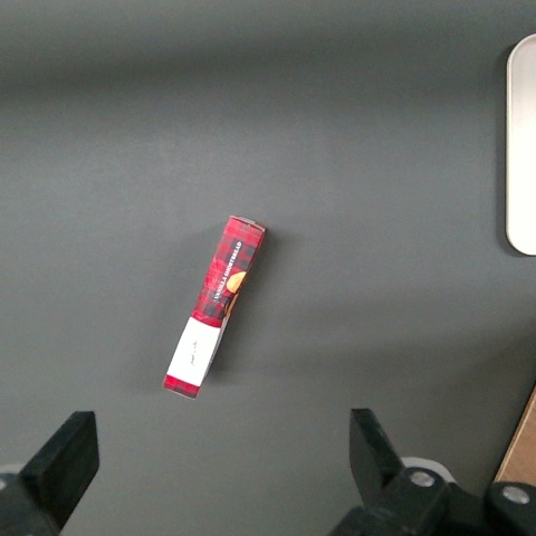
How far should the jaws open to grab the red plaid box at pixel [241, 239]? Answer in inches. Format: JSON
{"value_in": 1.6}
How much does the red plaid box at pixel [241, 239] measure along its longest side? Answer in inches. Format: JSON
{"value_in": 8.5}
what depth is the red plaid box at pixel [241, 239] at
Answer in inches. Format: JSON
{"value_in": 18.7}
